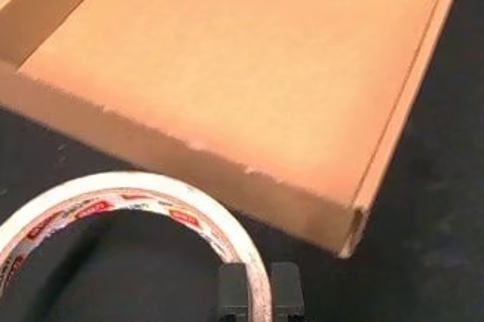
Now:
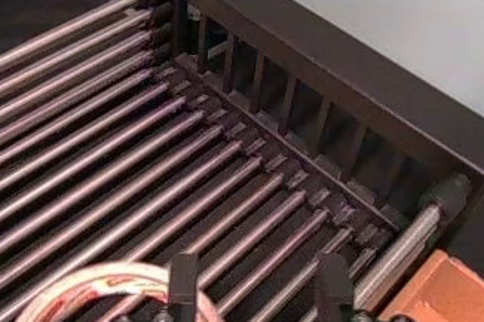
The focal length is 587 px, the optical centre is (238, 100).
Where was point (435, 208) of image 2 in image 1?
out of view
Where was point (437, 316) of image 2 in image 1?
out of view
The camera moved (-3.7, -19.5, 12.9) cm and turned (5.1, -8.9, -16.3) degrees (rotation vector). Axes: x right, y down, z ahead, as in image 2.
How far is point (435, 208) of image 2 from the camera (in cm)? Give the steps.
In image 1: out of view, so can't triangulate
Depth by eye ≈ 23.7 cm
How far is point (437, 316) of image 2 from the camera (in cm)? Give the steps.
In image 1: out of view, so can't triangulate
Depth by eye ≈ 28.5 cm
